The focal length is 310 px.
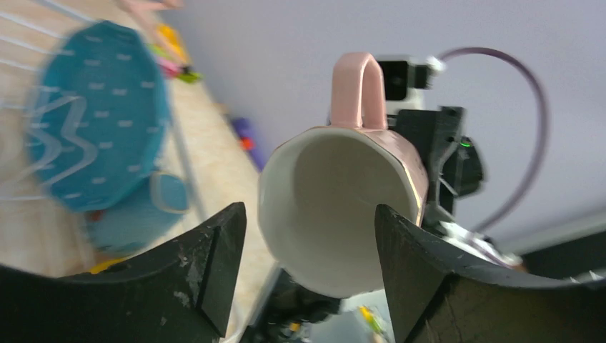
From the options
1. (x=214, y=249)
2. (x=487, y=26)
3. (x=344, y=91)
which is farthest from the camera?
(x=487, y=26)

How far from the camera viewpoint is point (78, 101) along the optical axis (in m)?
0.33

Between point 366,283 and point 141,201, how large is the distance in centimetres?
25.9

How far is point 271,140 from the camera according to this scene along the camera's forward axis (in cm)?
83.1

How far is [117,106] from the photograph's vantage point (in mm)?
313

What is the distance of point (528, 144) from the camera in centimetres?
71.2

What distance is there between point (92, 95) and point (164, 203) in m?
0.14

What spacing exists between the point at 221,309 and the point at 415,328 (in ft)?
0.21

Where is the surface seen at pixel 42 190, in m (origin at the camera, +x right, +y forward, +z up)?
(-0.300, 0.345, -0.021)

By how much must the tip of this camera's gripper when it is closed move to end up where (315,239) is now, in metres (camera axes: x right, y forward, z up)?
(0.004, 0.027, -0.019)

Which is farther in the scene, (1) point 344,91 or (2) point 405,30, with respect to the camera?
(2) point 405,30

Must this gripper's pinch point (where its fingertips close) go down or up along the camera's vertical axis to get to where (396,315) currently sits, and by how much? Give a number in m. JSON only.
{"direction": "down", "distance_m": 0.033}

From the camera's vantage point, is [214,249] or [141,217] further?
[141,217]

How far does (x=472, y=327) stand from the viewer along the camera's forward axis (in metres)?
0.06

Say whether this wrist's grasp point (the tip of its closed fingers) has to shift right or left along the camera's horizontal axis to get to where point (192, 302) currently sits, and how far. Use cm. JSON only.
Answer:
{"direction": "left", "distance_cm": 3.1}

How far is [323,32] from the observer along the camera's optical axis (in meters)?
0.71

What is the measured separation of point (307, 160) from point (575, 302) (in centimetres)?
13.4

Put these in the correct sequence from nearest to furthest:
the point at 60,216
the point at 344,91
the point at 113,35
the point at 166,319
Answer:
the point at 166,319 → the point at 344,91 → the point at 113,35 → the point at 60,216

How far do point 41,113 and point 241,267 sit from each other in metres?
0.38

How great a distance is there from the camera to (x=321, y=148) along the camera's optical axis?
0.17m

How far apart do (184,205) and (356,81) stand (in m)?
0.27

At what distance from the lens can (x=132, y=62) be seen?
0.31 m

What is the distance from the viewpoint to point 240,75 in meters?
0.78

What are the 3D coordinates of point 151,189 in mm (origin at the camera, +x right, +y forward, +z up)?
(-161, 317, -18)

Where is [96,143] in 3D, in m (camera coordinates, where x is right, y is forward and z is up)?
(-0.219, 0.317, 0.029)

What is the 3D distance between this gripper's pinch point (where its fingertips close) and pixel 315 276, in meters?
0.04

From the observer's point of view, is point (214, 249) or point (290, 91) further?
point (290, 91)
